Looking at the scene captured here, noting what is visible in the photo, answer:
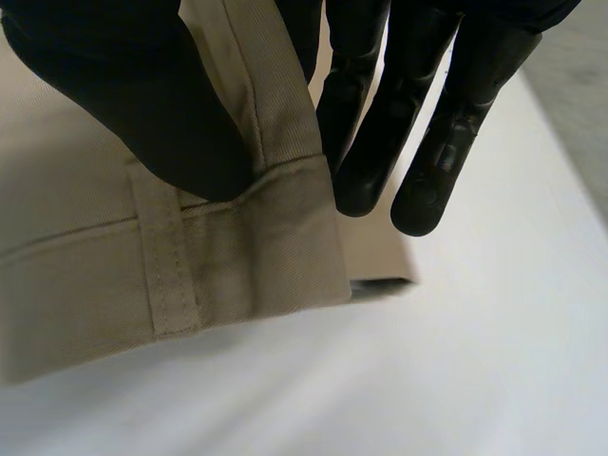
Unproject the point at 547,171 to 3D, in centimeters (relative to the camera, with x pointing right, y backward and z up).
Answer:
(38.5, -57.8, 8.3)

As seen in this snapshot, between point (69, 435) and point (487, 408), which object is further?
point (487, 408)

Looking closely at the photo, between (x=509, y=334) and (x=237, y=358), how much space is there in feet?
1.21

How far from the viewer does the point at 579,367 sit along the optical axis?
0.53 metres

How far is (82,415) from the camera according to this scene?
30.3 centimetres

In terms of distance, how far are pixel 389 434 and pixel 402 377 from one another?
0.202 feet

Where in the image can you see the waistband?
(85,280)

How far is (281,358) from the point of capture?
1.239 feet

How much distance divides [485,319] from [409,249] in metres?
0.15

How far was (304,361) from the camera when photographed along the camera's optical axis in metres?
0.39

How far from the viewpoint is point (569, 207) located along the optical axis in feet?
1.91

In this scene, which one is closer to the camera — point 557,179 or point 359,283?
point 359,283

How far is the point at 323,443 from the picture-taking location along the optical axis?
1.243 ft

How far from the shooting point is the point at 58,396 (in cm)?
30.0

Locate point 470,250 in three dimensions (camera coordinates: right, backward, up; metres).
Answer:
(0.227, -0.498, -0.034)

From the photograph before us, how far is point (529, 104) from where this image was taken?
603 millimetres

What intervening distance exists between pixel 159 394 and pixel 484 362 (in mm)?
390
